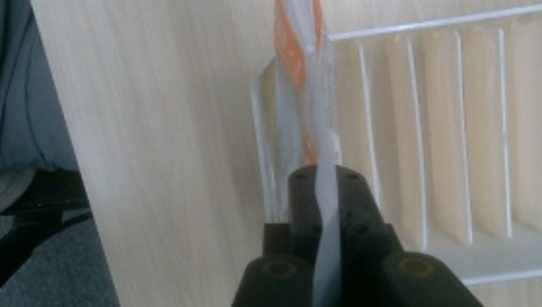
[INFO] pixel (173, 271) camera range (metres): 0.328
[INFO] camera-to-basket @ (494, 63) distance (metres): 0.249
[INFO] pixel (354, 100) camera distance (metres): 0.292
